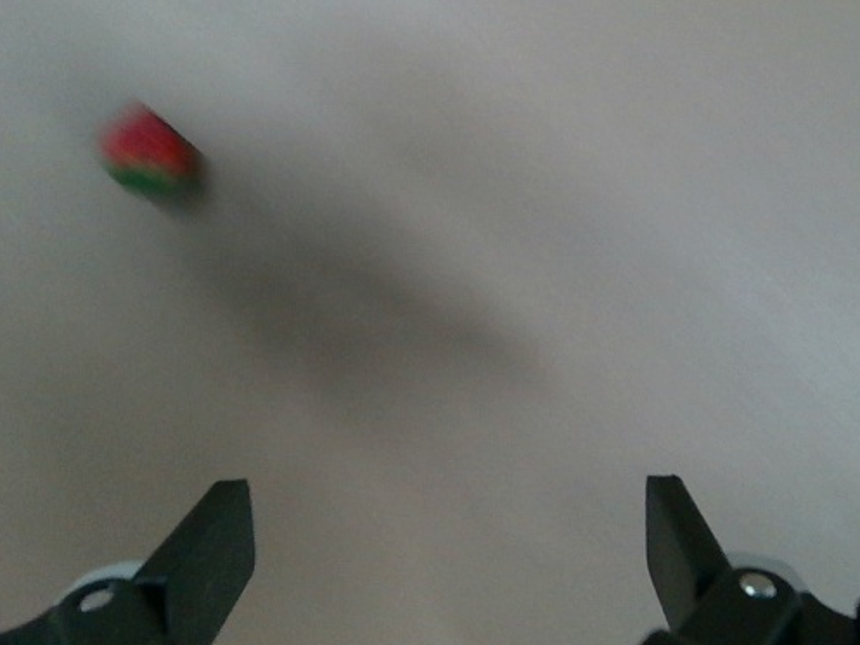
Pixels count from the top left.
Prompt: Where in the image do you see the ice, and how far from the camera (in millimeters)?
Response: Can't see any ice

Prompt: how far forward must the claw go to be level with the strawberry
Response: 132 mm

